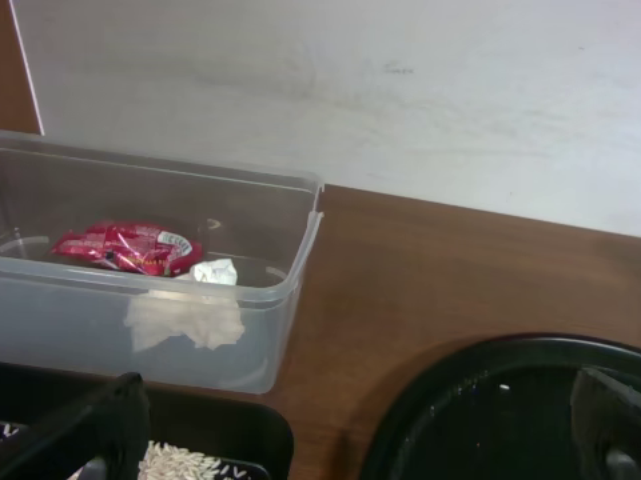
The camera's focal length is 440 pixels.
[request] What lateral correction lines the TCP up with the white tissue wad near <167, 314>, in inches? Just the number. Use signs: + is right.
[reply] -4.4
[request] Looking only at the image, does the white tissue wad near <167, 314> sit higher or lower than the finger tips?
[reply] higher
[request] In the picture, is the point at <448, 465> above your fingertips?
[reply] no
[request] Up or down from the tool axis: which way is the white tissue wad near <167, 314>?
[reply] down
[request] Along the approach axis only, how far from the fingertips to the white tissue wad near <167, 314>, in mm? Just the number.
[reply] 132
